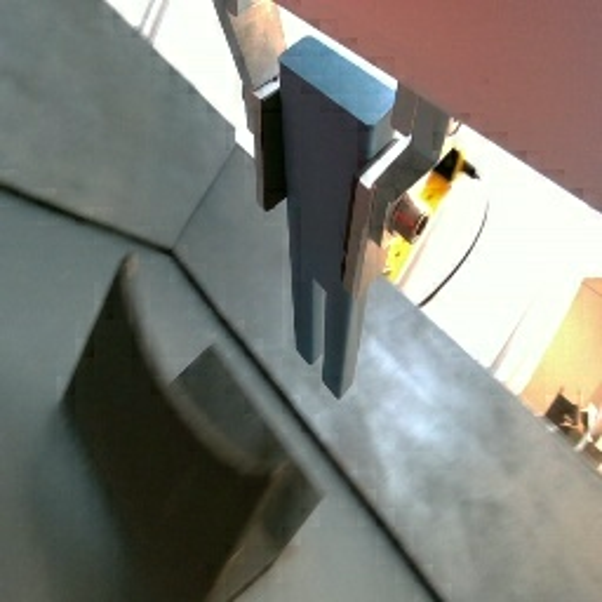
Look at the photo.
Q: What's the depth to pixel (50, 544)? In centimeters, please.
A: 14.8 cm.
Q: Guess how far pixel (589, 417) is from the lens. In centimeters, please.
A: 325.7 cm.
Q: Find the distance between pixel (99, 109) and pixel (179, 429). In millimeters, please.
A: 359 mm.
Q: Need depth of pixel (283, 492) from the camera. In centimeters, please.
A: 23.5 cm.
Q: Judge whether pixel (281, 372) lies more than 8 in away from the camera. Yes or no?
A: Yes.
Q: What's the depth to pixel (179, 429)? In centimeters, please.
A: 16.3 cm.
